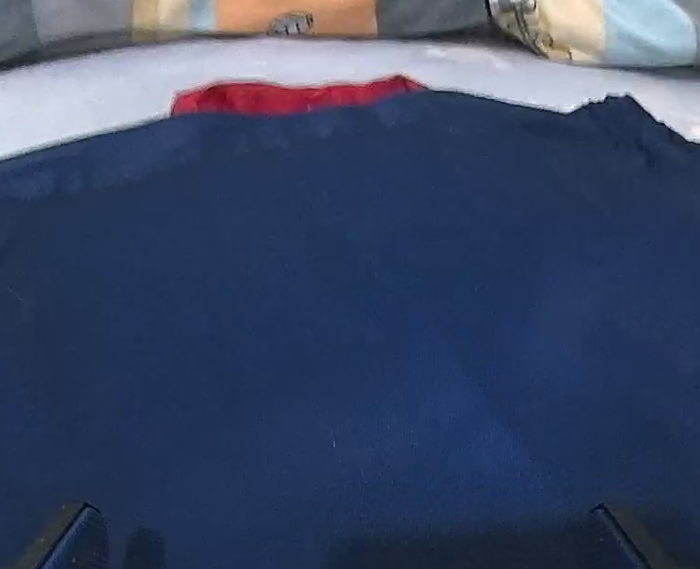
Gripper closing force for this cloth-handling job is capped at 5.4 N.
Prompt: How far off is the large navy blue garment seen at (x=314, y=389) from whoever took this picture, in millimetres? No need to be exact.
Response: Roughly 158 mm from the viewpoint.

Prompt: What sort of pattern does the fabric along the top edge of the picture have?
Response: Multicoloured patchwork-like blocks

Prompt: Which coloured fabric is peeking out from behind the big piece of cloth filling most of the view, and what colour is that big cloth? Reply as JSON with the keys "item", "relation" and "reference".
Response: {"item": "red fabric", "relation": "partly under", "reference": "navy blue cloth"}

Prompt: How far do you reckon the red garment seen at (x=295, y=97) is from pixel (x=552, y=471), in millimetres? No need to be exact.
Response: Estimated: 282 mm.

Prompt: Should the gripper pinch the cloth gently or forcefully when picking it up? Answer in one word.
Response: Gently

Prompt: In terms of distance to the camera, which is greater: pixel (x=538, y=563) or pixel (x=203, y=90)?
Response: Pixel (x=203, y=90), I'd say.

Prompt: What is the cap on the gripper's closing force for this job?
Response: The gripper's closing force is capped at 5.4 N.

